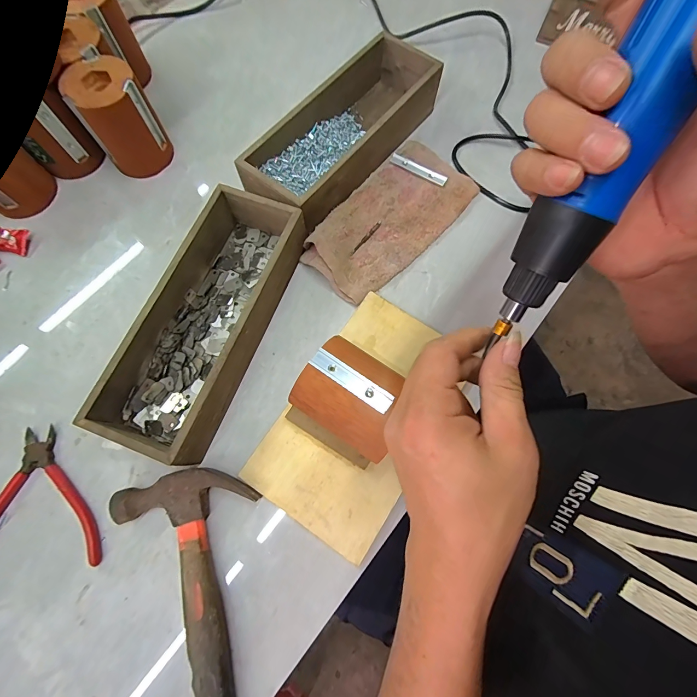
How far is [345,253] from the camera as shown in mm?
413

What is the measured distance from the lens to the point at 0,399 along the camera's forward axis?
0.37 metres

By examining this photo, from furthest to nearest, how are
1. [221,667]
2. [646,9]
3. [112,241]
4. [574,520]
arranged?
1. [112,241]
2. [221,667]
3. [574,520]
4. [646,9]

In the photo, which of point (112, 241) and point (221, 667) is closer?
point (221, 667)

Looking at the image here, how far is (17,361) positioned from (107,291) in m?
0.12

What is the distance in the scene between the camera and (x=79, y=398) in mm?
371

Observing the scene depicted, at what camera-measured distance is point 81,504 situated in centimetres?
33.9

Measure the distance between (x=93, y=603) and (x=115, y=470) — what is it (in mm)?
116

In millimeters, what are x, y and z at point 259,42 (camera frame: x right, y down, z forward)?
(-142, -488, 553)

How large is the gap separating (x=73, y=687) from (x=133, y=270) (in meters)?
0.41

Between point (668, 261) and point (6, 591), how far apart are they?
568mm

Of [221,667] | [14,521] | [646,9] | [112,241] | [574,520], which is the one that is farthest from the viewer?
[112,241]

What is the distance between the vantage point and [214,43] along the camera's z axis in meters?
0.55

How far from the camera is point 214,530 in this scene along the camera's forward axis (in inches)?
13.11

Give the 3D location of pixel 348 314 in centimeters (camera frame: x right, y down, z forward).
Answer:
(0.0, -4.0, 40.5)

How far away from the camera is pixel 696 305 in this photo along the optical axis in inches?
8.24

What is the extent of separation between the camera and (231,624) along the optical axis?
31.8 cm

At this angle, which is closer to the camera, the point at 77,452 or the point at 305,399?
the point at 305,399

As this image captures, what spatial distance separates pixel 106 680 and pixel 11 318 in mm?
386

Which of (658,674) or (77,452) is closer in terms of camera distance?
(658,674)

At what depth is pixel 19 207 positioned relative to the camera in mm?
428

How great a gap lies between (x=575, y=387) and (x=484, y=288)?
37.96 inches

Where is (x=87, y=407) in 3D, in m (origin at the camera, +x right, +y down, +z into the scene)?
(-0.233, 0.052, 0.309)
